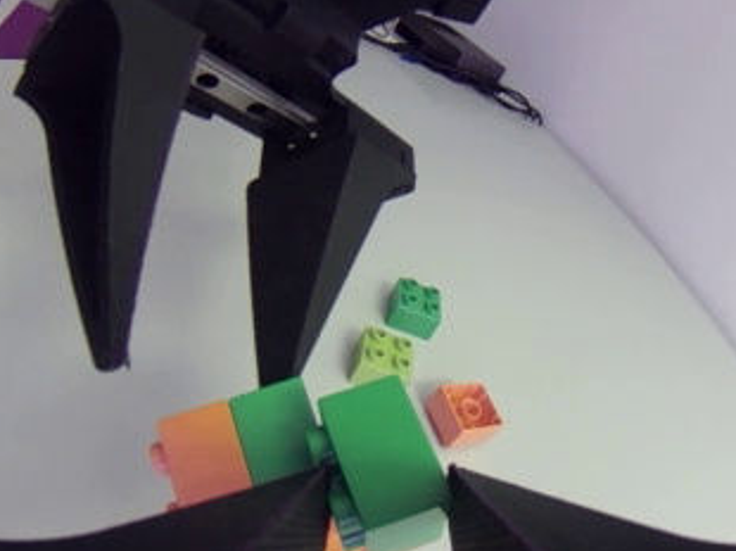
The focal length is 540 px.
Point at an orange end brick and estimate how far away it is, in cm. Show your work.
Location: (461, 412)
Edge pixels: (448, 385), (477, 443)
Size in the image = √((477 - 448)² + (443 - 385)²) = 65 px
Actual size ≈ 3.7 cm
Distance = focal length · actual size / size in the image = 540 · 3.7 / 65 = 30.7 cm
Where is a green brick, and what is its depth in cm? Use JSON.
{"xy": [414, 314], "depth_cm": 34.8}
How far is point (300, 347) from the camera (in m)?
0.140
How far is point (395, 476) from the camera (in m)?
0.121
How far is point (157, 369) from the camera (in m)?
0.256
